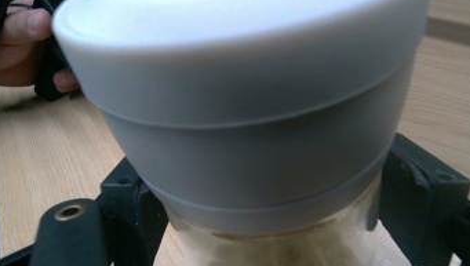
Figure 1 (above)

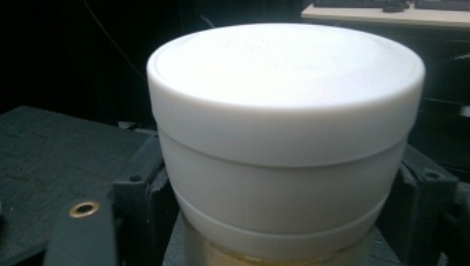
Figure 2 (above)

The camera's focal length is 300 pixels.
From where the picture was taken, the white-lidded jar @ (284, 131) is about 5.1 cm away.
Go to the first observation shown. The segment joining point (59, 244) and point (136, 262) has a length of 2.4 cm.
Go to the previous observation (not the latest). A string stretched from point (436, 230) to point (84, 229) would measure 7.8 cm.
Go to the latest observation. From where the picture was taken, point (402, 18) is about 155.7 cm away.
